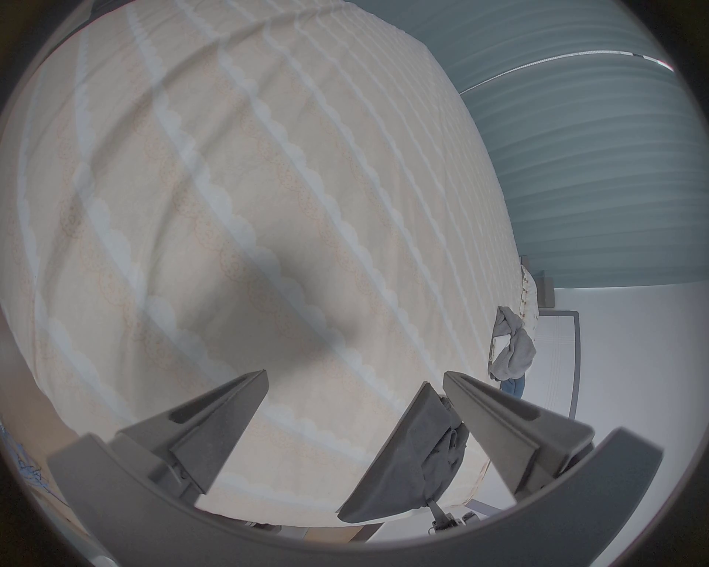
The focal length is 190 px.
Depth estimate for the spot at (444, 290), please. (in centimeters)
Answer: It's roughly 28.7 centimeters from the lens.
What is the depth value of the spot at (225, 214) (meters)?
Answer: Maybe 0.112 meters.
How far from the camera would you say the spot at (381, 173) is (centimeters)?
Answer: The spot at (381, 173) sits about 20.8 centimeters away.
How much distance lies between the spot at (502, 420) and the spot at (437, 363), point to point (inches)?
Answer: Estimated: 10.1 inches.
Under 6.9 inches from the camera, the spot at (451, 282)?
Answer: No
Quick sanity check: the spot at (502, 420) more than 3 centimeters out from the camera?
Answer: Yes
